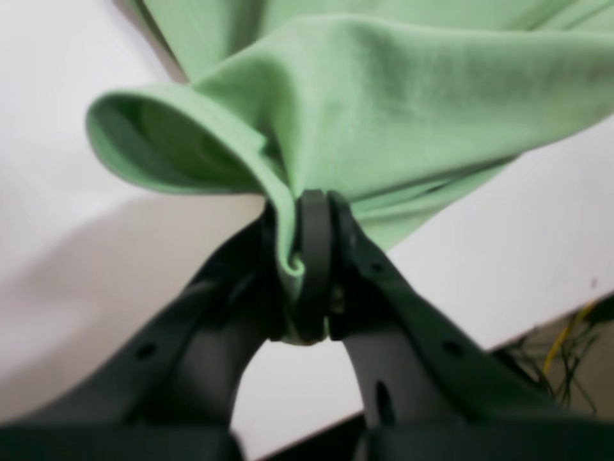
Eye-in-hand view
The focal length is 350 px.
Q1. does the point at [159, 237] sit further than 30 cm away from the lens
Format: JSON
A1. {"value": false}

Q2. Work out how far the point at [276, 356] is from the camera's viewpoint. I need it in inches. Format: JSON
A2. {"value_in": 8.1}

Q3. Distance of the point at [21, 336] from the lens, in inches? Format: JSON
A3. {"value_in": 8.5}

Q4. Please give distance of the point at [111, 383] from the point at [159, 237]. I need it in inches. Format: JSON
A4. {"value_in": 6.2}

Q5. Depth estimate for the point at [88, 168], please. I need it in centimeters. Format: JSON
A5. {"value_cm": 19.9}

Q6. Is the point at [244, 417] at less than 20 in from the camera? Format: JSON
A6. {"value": true}

